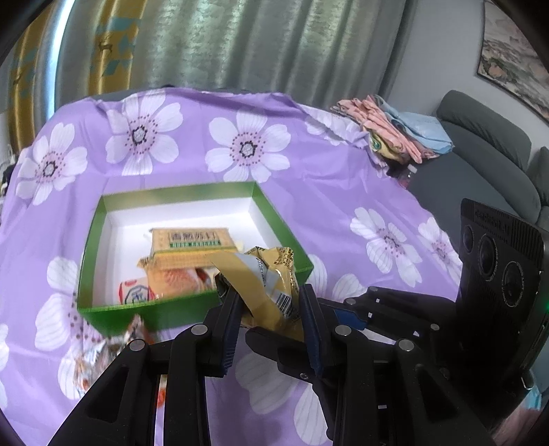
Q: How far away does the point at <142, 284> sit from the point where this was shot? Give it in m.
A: 0.224 meters
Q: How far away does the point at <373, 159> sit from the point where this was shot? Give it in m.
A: 0.699 meters
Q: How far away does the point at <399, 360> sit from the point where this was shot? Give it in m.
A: 0.055 meters
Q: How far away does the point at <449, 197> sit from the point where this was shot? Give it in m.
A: 0.581 meters
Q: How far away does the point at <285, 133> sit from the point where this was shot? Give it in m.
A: 0.569 meters
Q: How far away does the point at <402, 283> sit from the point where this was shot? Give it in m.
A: 0.361 meters
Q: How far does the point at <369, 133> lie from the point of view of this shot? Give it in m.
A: 0.653 meters
